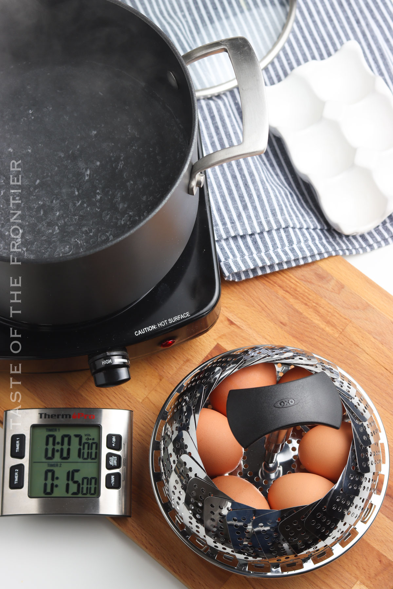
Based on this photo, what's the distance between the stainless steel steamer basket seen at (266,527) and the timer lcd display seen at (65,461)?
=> About 168 mm
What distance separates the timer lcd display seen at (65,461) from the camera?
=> About 545 mm
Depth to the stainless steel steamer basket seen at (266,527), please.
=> About 471 mm
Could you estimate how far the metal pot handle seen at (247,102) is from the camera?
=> About 461 mm
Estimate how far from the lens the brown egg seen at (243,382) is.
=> About 503 mm
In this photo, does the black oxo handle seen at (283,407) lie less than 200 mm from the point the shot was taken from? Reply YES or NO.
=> NO
